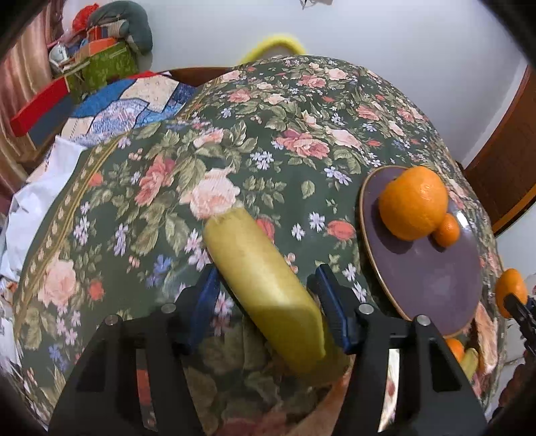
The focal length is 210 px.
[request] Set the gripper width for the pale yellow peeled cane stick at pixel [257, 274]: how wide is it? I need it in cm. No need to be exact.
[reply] About 3 cm.
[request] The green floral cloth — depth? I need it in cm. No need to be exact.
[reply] About 22 cm.
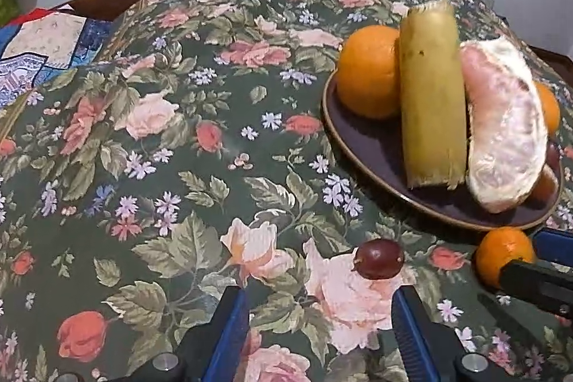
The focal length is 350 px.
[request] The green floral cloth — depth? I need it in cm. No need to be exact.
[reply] About 18 cm.
